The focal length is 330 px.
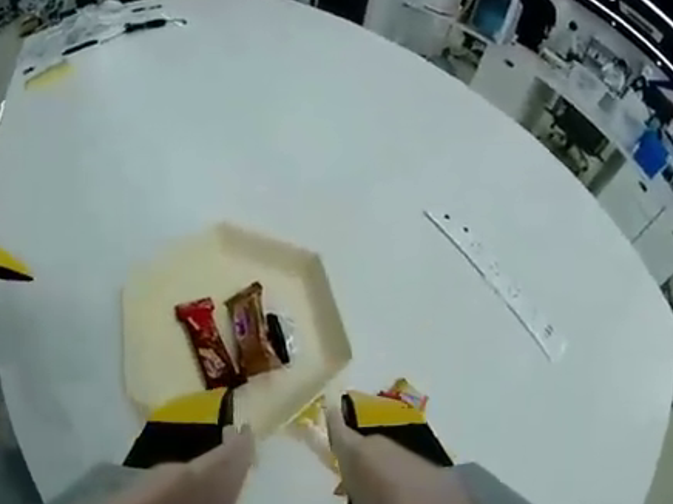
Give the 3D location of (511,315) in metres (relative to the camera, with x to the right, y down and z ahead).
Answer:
(0.233, 0.079, 0.391)

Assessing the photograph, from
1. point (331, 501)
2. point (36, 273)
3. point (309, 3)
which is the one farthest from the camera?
point (309, 3)

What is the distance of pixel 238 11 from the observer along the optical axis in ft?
3.019

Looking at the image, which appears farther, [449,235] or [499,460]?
[449,235]

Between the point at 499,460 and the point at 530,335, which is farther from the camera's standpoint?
the point at 530,335

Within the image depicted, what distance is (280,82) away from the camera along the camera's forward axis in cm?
59.7

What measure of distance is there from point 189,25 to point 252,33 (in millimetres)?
220

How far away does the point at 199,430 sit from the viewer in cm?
7.9

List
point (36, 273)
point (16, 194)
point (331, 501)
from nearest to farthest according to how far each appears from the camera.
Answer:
point (331, 501), point (36, 273), point (16, 194)

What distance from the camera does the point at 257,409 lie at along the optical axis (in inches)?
9.89

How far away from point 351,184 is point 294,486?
36.9cm

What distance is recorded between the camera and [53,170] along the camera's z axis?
1.132 ft

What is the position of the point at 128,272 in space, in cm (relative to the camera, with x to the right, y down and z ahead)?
(-21.3, 2.0, 29.6)

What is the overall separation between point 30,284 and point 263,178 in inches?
12.65

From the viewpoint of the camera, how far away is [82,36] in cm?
63.0

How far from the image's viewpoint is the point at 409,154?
53.5cm

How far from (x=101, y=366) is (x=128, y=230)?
0.525 feet

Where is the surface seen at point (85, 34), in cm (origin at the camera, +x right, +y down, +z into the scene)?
(-73.3, -69.9, 64.0)

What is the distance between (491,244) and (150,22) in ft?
3.579

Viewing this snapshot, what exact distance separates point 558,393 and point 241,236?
44.1 cm

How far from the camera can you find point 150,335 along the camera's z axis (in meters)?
0.259

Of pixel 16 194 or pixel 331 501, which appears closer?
pixel 331 501

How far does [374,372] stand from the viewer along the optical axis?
0.304 meters
